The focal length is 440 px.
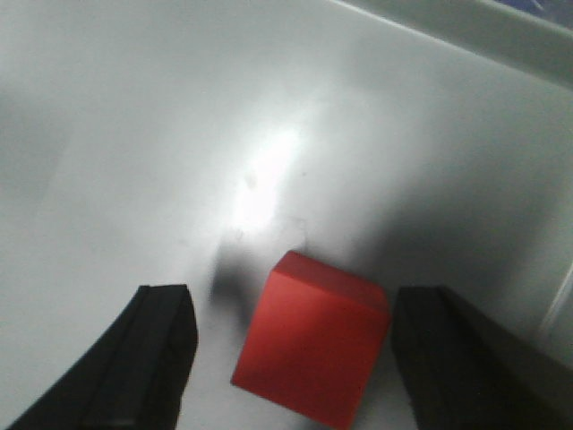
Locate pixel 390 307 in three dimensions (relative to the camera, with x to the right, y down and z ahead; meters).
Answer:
(0.035, 0.037, 0.152)

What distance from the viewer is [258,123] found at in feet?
0.544

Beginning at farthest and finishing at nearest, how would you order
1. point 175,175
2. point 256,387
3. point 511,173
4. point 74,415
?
1. point 175,175
2. point 511,173
3. point 256,387
4. point 74,415

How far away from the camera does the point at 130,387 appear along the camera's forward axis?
7.7 centimetres

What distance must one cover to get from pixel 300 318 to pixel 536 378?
6.1cm

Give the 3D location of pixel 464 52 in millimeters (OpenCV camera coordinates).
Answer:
(59, -50, 150)

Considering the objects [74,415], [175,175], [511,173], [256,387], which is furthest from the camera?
[175,175]

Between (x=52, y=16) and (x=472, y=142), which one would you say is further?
(x=52, y=16)

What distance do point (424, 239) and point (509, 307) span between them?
0.118ft

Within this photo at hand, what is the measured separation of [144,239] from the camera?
179mm

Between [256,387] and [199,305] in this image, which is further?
[199,305]

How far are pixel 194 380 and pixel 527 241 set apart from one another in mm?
136

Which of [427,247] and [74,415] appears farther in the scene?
[427,247]

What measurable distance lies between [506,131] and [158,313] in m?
0.124

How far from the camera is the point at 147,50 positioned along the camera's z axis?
0.567 feet

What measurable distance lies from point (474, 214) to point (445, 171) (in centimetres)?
1.8

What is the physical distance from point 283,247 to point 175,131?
0.062 metres

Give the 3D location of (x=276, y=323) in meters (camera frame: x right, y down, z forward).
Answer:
(-0.003, 0.034, 0.122)

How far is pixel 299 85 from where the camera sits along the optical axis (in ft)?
0.529

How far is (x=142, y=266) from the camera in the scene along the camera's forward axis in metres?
0.179

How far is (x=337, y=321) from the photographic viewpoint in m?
0.119

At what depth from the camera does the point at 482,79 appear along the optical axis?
150 millimetres

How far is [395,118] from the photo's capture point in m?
0.156
